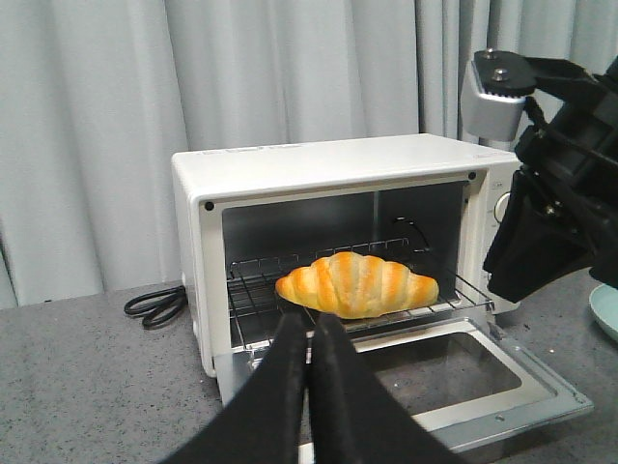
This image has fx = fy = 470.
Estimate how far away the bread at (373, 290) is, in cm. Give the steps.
True span: about 14.5 cm
Endpoints: (289, 274), (434, 302)
Span in the image = sqrt((434 - 289)^2 + (302 - 274)^2) = 148 px
Depth = focal length * true span / span in the image = 470 * 14.5 / 148 = 46.0 cm
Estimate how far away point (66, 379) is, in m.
0.498
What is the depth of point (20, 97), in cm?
59.5
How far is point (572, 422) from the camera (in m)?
0.409
